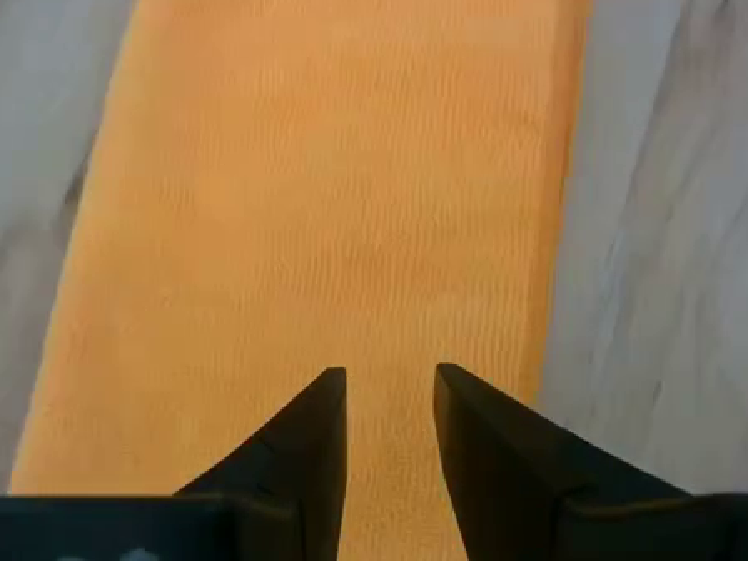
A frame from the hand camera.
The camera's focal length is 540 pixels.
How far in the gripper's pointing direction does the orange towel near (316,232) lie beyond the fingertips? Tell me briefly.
Estimated 6.3 centimeters.
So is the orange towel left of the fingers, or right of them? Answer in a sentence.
I'd say left.
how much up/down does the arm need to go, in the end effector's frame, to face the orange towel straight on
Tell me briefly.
A correction of 1.8 centimeters up.
